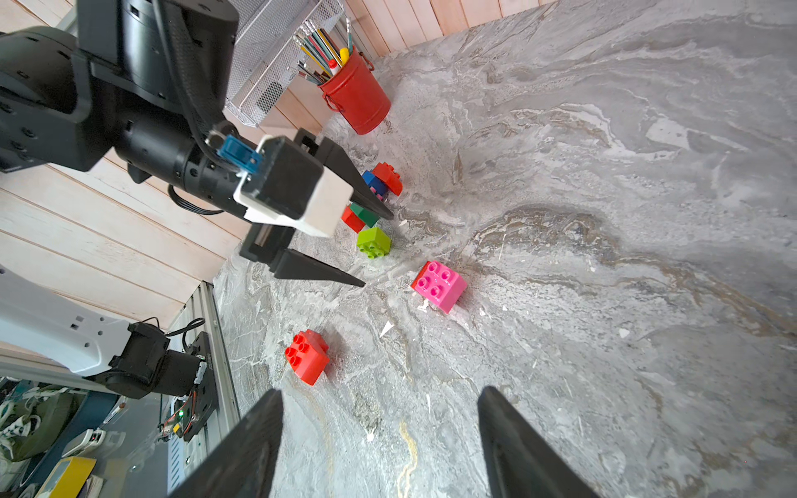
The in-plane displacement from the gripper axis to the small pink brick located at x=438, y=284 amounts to 4.7 centimeters right and 5.2 centimeters down.
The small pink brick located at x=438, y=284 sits 16.2 centimeters from the gripper's fingertips.
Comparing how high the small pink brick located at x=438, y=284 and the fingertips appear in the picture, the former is higher.
